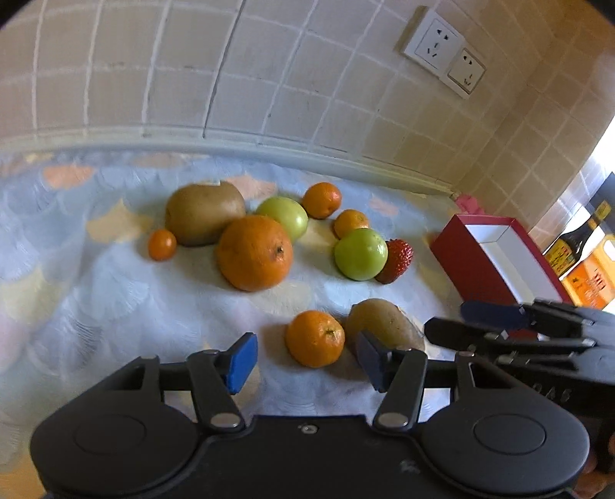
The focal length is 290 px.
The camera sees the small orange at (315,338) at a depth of 0.173 metres.
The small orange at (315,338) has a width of 0.040 metres.
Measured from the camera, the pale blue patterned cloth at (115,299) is 0.152 metres away.
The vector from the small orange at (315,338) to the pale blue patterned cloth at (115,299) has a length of 0.131 metres.
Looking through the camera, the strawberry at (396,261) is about 0.272 metres away.
